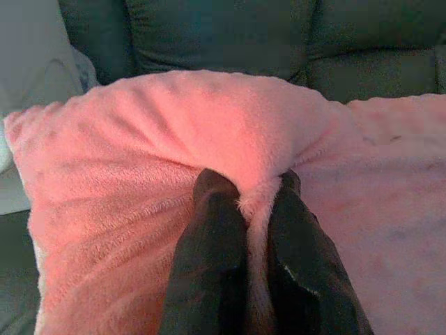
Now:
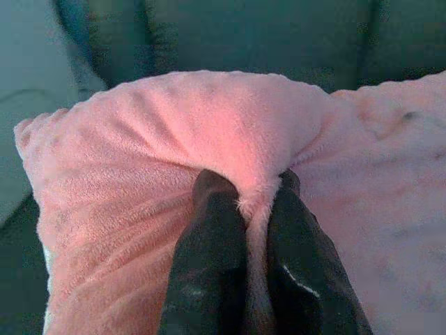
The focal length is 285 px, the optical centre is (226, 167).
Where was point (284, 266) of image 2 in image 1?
on the gripper
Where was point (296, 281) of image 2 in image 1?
on the gripper
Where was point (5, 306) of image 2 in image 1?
hidden
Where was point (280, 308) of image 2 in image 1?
on the gripper
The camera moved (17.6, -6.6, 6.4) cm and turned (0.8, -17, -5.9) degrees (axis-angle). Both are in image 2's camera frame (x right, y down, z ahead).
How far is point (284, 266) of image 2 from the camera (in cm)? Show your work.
In image 1: it moves with the camera, so can't triangulate
Estimated depth ~ 5.8 cm
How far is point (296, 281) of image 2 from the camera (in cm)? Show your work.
In image 1: it moves with the camera, so can't triangulate
Estimated depth ~ 5.6 cm
